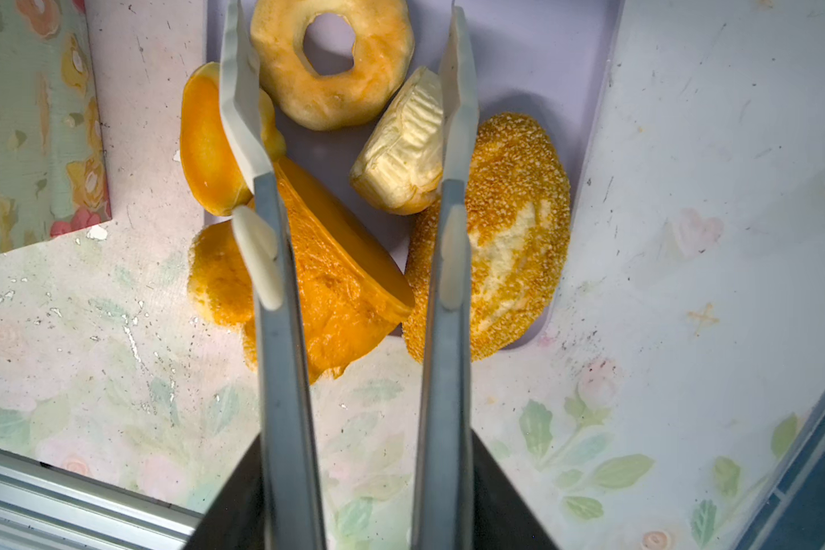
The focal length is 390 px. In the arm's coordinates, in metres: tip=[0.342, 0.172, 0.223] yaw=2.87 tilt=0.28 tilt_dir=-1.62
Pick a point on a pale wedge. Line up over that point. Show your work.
Pale wedge: at (401, 154)
Where the gripper would land: (368, 297)
Error right in the image ≈ 0.016 m
Error up in the image ≈ 0.065 m
Image right, in the arm's axes = (cos(yaw), sin(yaw)) = (cos(2.87), sin(2.87)) = (-0.963, 0.268)
Image up, in the arm's axes = (-sin(yaw), cos(yaw)) = (-0.268, -0.963)
Move = error right × image right + error up × image up = 0.016 × (-0.963, 0.268) + 0.065 × (-0.268, -0.963) = (-0.033, -0.058) m
Target = tip + move = (0.342, 0.172) + (-0.033, -0.058) = (0.309, 0.114) m
Distance to move = √((-0.033)² + (-0.058)²) = 0.067 m
Already lined up (within 0.02 m)? 0.067 ≥ 0.02, so no
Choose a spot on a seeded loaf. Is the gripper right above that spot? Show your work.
Seeded loaf: at (508, 237)
Where the gripper would land: (368, 297)
Error right in the image ≈ 0.082 m
Error up in the image ≈ 0.019 m
Image right, in the arm's axes = (cos(yaw), sin(yaw)) = (cos(2.87), sin(2.87)) = (-0.963, 0.268)
Image up, in the arm's axes = (-sin(yaw), cos(yaw)) = (-0.268, -0.963)
Move = error right × image right + error up × image up = 0.082 × (-0.963, 0.268) + 0.019 × (-0.268, -0.963) = (-0.084, 0.004) m
Target = tip + move = (0.342, 0.172) + (-0.084, 0.004) = (0.258, 0.176) m
Distance to move = √((-0.084)² + 0.004²) = 0.084 m
Lined up (within 0.02 m)? 0.084 ≥ 0.02, so no
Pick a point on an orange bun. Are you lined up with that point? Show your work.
Orange bun: at (206, 143)
Where the gripper would land: (368, 297)
Error right in the image ≈ -0.103 m
Error up in the image ≈ 0.071 m
Image right, in the arm's axes = (cos(yaw), sin(yaw)) = (cos(2.87), sin(2.87)) = (-0.963, 0.268)
Image up, in the arm's axes = (-sin(yaw), cos(yaw)) = (-0.268, -0.963)
Move = error right × image right + error up × image up = -0.103 × (-0.963, 0.268) + 0.071 × (-0.268, -0.963) = (0.080, -0.096) m
Target = tip + move = (0.342, 0.172) + (0.080, -0.096) = (0.422, 0.076) m
Distance to move = √(0.080² + (-0.096)²) = 0.125 m
Lined up (within 0.02 m)? 0.125 ≥ 0.02, so no
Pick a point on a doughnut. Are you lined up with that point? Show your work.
Doughnut: at (386, 48)
Where the gripper would land: (368, 297)
Error right in the image ≈ 0.009 m
Error up in the image ≈ 0.125 m
Image right, in the arm's axes = (cos(yaw), sin(yaw)) = (cos(2.87), sin(2.87)) = (-0.963, 0.268)
Image up, in the arm's axes = (-sin(yaw), cos(yaw)) = (-0.268, -0.963)
Move = error right × image right + error up × image up = 0.009 × (-0.963, 0.268) + 0.125 × (-0.268, -0.963) = (-0.042, -0.118) m
Target = tip + move = (0.342, 0.172) + (-0.042, -0.118) = (0.300, 0.054) m
Distance to move = √((-0.042)² + (-0.118)²) = 0.125 m
Lined up (within 0.02 m)? 0.125 ≥ 0.02, so no
